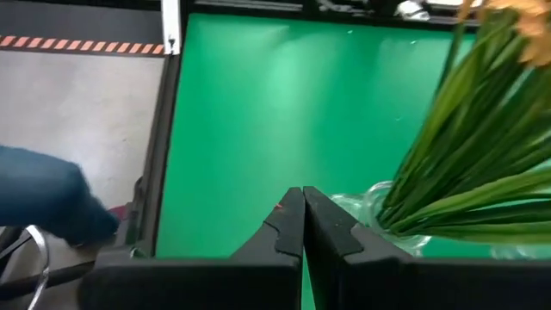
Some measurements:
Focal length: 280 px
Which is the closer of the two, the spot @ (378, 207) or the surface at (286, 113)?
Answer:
the spot @ (378, 207)
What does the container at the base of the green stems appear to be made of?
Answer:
It appears to be made of clear glass or plastic.
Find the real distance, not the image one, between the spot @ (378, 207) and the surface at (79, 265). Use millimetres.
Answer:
approximately 980 millimeters
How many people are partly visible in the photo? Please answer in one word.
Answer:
One
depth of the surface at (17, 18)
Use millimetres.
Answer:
approximately 1527 millimeters
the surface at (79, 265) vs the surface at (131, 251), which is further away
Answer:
the surface at (79, 265)
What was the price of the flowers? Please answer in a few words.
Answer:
Cannot be determined from the photo.
